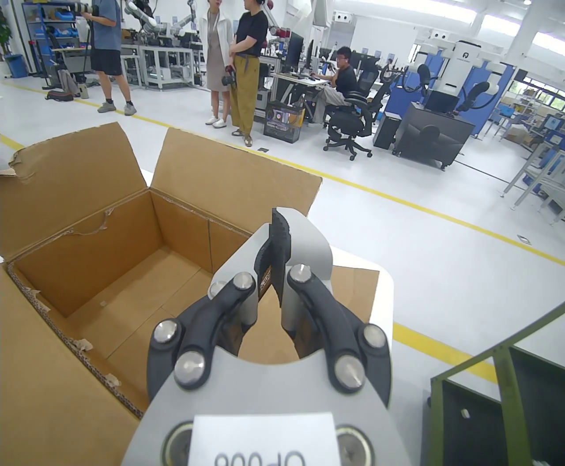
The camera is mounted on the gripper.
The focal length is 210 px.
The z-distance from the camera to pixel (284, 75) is 2.763 metres.
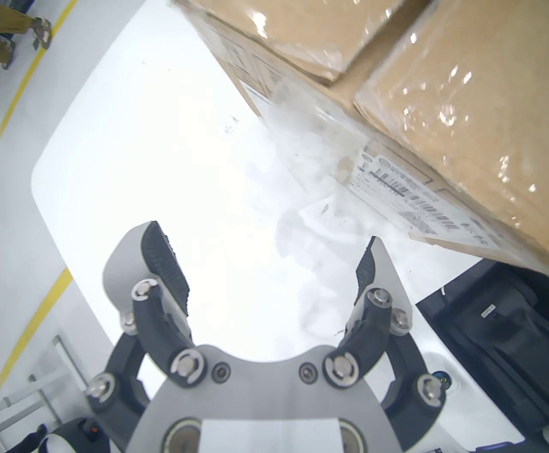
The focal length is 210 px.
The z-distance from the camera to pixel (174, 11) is 0.283 metres.
